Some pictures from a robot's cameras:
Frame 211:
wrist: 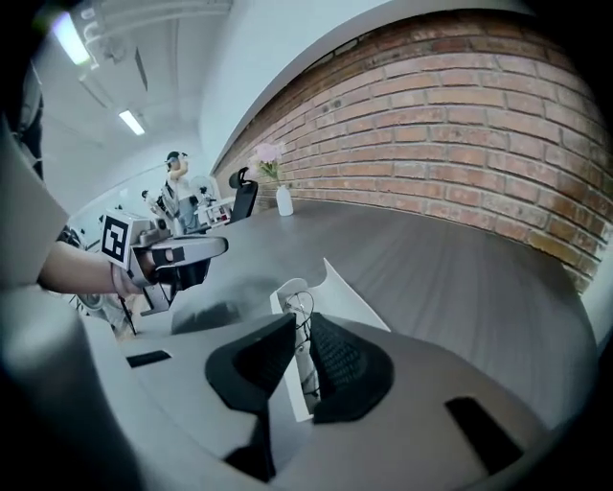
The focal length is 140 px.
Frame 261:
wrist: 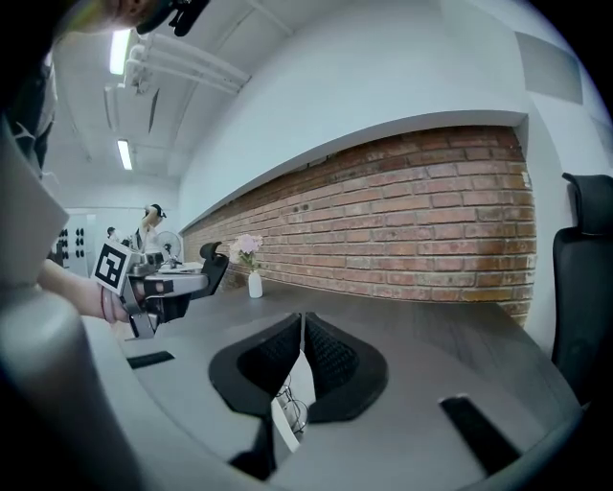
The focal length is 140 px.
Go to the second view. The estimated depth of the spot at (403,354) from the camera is 9.4 in.
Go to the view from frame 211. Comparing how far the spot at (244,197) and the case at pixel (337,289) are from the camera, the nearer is the case at pixel (337,289).
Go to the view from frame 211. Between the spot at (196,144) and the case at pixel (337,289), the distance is 179.7 in.
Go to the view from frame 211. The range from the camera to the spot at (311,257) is 12.4 in.
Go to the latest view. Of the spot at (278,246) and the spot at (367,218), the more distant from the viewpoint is the spot at (278,246).
